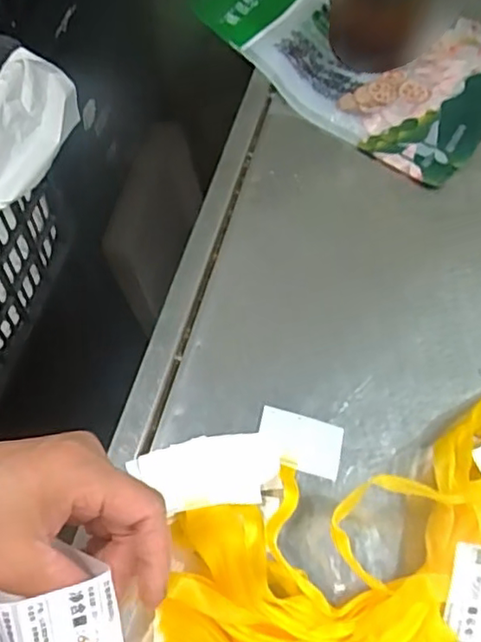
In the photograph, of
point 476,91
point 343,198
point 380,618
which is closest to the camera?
point 380,618

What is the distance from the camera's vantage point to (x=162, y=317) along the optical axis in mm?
457

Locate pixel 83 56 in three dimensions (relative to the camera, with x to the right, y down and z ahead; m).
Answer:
(-0.199, -0.335, 0.773)

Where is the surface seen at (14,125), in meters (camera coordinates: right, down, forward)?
(-0.199, -0.173, 0.533)

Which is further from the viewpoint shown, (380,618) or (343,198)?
(343,198)

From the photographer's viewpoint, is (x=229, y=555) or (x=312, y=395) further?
(x=312, y=395)

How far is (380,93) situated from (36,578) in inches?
20.78

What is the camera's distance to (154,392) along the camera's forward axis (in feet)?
1.430

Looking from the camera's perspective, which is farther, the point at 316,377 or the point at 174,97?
the point at 174,97

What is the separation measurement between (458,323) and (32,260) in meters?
0.459

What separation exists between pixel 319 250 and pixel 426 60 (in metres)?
0.248

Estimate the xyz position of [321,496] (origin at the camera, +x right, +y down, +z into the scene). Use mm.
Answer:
(55, 120, 429)

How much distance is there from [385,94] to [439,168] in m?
0.097

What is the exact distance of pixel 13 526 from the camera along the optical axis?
0.819 ft

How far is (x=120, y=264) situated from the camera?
87.9cm

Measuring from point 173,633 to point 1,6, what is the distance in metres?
0.552

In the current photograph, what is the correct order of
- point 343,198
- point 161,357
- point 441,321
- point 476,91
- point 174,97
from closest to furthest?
point 161,357 < point 441,321 < point 343,198 < point 476,91 < point 174,97

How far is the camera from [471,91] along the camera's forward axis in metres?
0.616

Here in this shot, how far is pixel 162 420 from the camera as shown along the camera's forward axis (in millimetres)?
441

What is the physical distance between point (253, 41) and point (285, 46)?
0.035m

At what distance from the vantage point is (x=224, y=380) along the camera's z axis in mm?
464

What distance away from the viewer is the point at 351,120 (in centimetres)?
59.5

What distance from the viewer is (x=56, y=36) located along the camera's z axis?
675 mm
